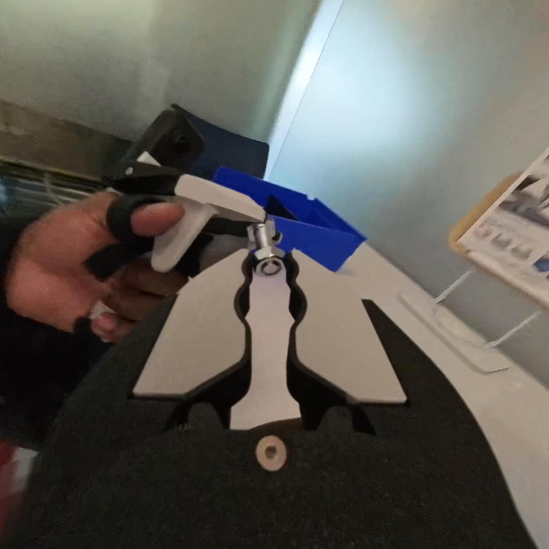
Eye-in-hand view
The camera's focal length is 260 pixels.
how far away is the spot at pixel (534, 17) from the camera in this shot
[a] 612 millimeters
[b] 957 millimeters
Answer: a
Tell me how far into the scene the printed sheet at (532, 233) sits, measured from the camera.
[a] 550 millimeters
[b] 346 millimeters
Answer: a
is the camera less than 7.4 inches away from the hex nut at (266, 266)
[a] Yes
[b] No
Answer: a
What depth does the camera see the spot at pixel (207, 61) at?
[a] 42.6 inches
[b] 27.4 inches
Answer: a
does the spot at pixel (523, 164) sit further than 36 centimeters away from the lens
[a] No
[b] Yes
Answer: b
